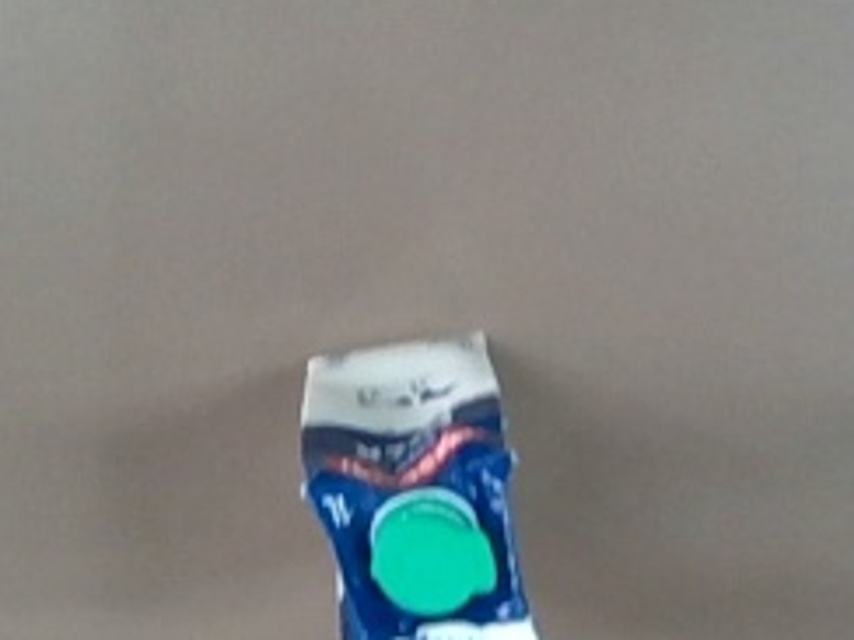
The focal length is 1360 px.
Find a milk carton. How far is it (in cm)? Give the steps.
Pixel: (425, 533)
Endpoints: (334, 544), (510, 514)
Apparent span = √((510 - 334)² + (544 - 514)²) = 179 px
True span ≈ 5.1 cm
Depth = focal length × true span / apparent span = 1360 × 5.1 / 179 = 38.7 cm
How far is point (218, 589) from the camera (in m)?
0.584
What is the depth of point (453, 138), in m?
0.546
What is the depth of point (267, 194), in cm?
54.9
